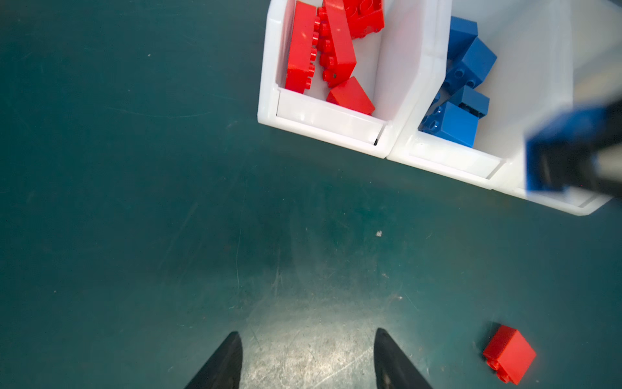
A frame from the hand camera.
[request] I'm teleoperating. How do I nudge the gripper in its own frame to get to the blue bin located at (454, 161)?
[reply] 5.4 inches to the right, 1.1 inches up and 5.3 inches forward
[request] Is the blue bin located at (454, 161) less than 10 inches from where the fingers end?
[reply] yes
